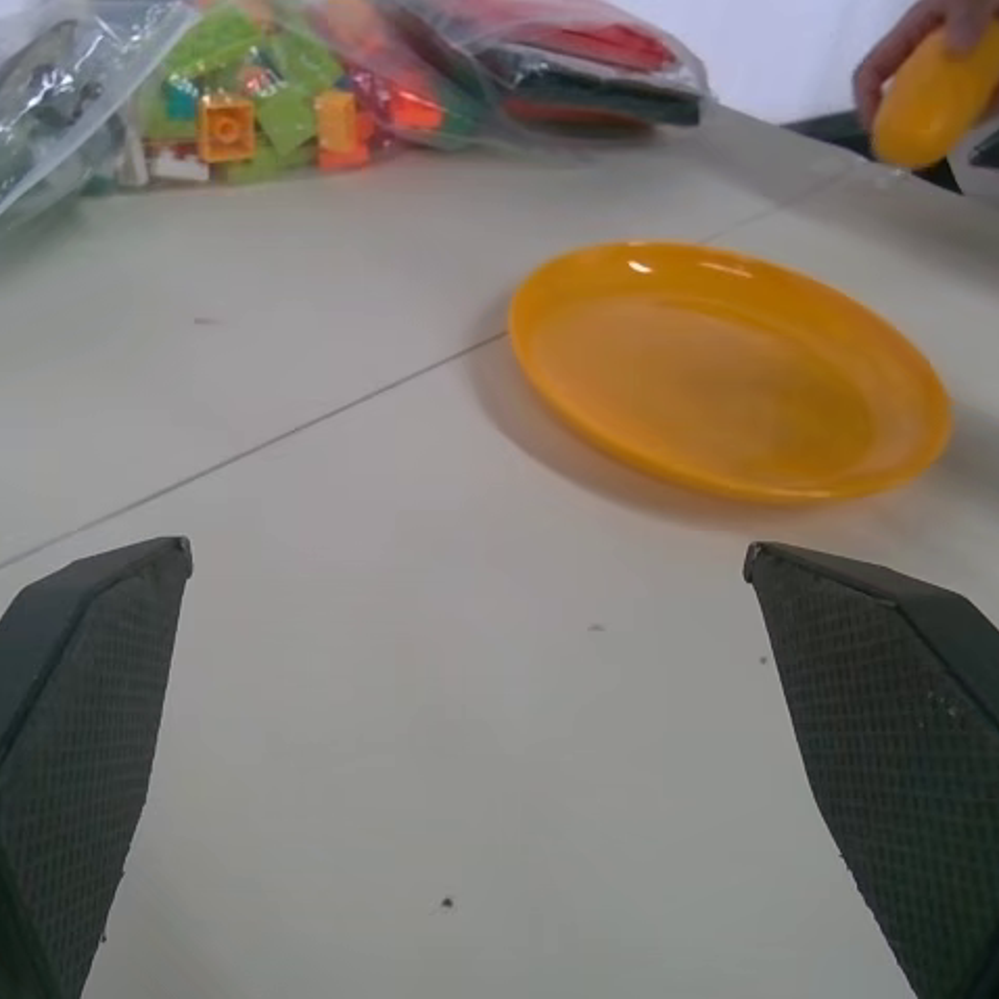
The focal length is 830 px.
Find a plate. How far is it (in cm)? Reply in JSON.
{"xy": [728, 373], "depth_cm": 39.0}
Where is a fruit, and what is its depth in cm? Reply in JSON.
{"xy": [937, 90], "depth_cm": 49.8}
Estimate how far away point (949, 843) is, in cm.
6.6
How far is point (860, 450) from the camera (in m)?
0.348
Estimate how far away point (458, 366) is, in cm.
38.2
